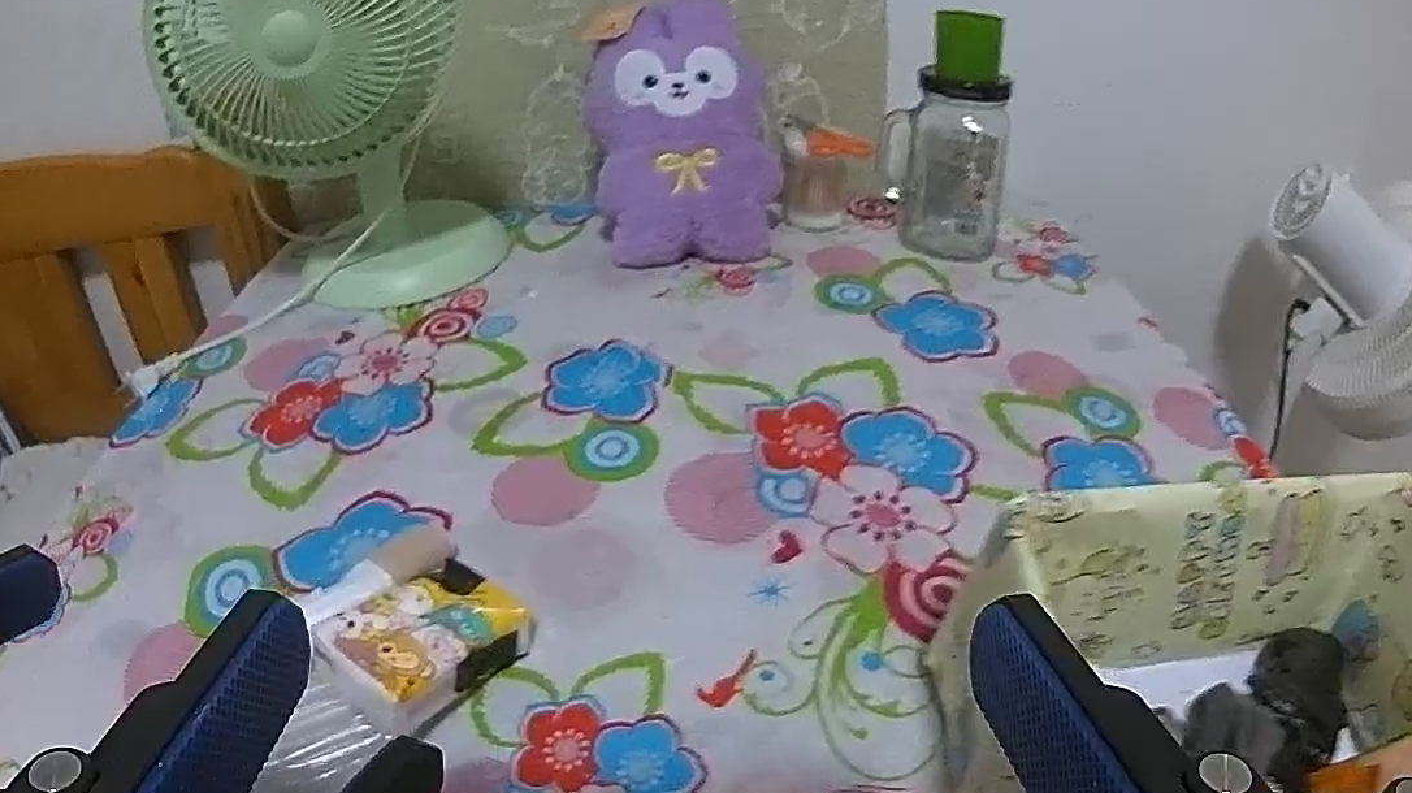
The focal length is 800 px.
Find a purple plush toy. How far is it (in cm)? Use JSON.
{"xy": [676, 100], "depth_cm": 57.2}
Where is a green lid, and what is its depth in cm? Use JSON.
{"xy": [965, 35], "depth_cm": 50.7}
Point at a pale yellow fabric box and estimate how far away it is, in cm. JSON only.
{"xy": [1160, 570], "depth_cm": 22.6}
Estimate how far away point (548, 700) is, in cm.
29.0
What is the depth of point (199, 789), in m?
0.075
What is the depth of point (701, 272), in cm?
58.9
